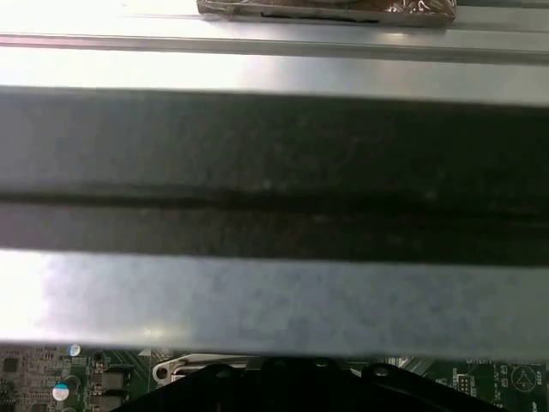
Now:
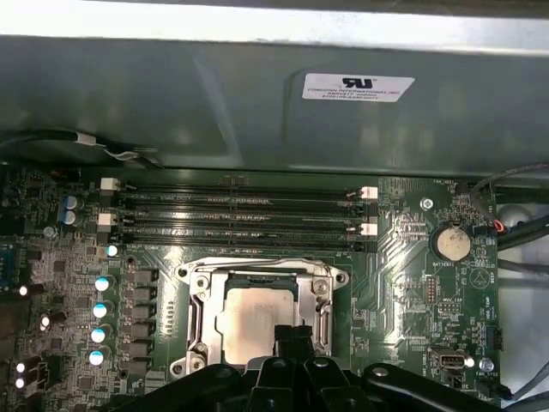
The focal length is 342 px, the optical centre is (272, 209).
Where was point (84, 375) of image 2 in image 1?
out of view
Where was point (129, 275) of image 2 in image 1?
[96, 375]
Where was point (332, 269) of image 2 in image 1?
hidden
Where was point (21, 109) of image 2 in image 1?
out of view
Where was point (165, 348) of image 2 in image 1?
out of view
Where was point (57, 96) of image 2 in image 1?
out of view
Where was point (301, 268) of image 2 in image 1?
hidden
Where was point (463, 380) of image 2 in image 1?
out of view
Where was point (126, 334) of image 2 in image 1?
out of view
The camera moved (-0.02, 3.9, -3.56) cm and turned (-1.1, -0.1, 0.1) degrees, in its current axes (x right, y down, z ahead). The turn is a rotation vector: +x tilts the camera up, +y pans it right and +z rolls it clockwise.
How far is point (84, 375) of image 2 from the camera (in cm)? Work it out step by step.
Match in image 1: out of view, so can't triangulate
Depth by eye: about 19.7 cm
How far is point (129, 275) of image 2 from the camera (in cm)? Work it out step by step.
Match in image 1: (96, 375)
Lens distortion: small
Corrected for the turn = (96, 375) rotated by (1.1, 0.1, -0.1) degrees = (99, 367)
Disparity in y = 367 - 275 = 92 px
Pixels from centre = 367 - 209 = 158 px
Depth = (focal length * move down - pixels from centre * move ahead) / disparity = (342 * 3.9 - 158 * (-3.56)) / 92 = (1333.8 - (-562.48)) / 92 = 1896.28 / 92 = 20.6 cm
